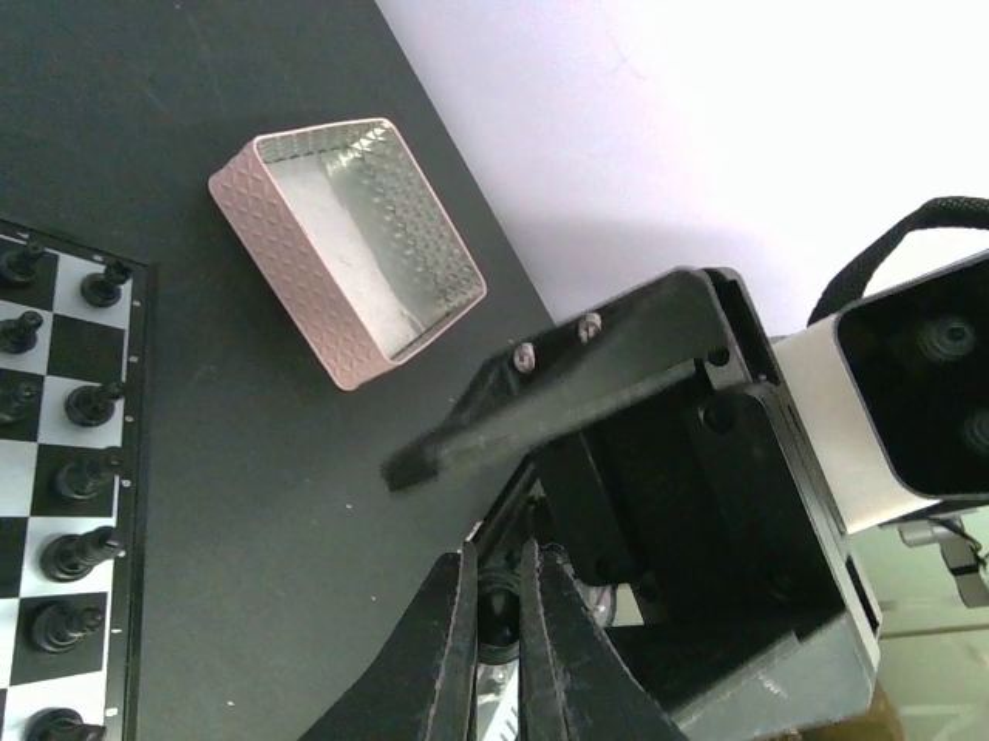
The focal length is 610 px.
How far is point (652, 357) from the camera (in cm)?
12.2
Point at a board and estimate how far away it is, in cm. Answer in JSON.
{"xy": [87, 346], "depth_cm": 28.4}
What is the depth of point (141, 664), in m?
0.271
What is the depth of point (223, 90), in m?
0.433
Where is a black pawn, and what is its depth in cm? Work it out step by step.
Position in the image: (101, 286)
Edge pixels: (88, 302), (124, 266)
Size in pixels = √((124 - 88)² + (302 - 266)²) = 51 px
Actual size ≈ 2.4 cm
Depth = focal length · actual size / size in pixels = 610 · 2.4 / 51 = 28.7 cm
